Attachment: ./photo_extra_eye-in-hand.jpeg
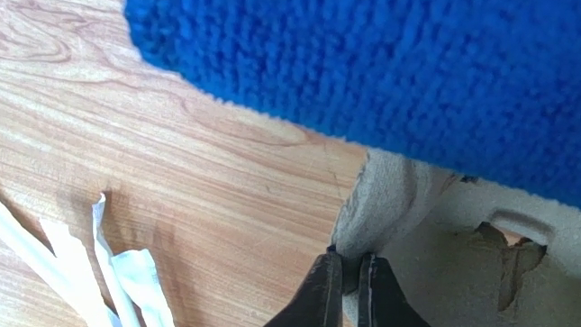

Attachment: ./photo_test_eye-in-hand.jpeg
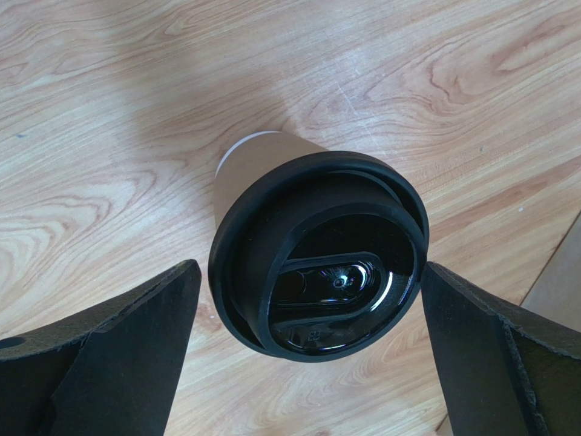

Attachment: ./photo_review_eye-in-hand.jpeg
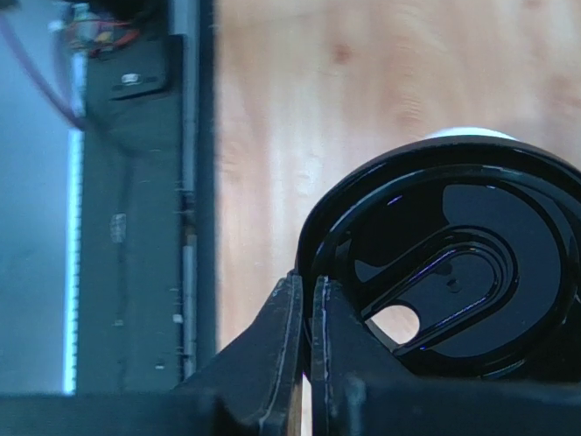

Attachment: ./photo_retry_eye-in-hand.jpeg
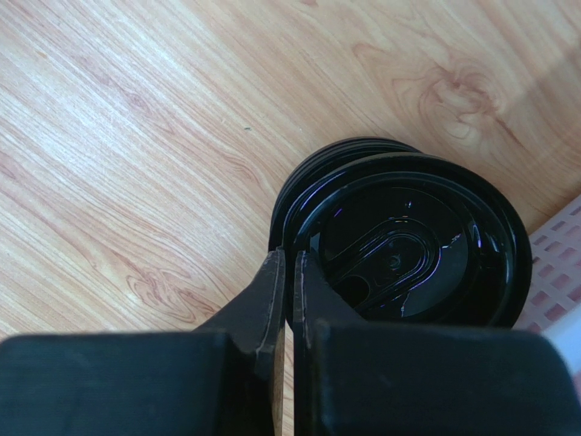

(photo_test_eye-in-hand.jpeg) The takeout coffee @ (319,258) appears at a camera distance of 0.12m.
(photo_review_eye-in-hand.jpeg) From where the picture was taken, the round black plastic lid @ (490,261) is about 0.15m away.
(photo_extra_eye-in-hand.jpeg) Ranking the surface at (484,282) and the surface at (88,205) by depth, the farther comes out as the surface at (88,205).
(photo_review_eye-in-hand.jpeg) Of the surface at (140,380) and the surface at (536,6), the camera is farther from the surface at (140,380).
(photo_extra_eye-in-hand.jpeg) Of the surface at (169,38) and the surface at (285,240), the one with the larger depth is the surface at (285,240).
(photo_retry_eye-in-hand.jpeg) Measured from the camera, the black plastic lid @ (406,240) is 0.16m away.
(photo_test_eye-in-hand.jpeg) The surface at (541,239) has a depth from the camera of 0.30m.
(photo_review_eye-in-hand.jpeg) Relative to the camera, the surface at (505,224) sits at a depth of 0.15m.
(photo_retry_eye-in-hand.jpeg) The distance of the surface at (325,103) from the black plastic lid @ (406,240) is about 0.08m.
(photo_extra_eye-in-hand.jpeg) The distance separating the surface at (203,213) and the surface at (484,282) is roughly 0.11m.
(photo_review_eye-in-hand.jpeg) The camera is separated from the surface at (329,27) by 0.46m.
